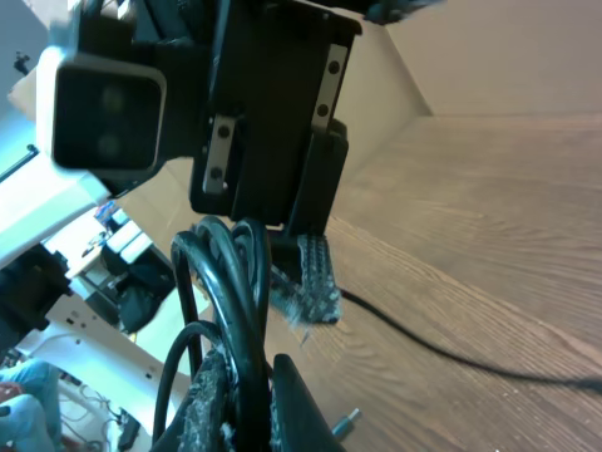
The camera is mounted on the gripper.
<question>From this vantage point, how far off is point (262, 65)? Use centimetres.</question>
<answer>16.9 cm.</answer>
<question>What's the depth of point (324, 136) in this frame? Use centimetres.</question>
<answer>18.8 cm.</answer>
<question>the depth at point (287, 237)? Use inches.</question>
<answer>7.6 in.</answer>
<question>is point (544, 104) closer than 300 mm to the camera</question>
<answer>No.</answer>
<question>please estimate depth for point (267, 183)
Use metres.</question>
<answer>0.194 m.</answer>
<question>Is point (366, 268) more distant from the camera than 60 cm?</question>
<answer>Yes.</answer>
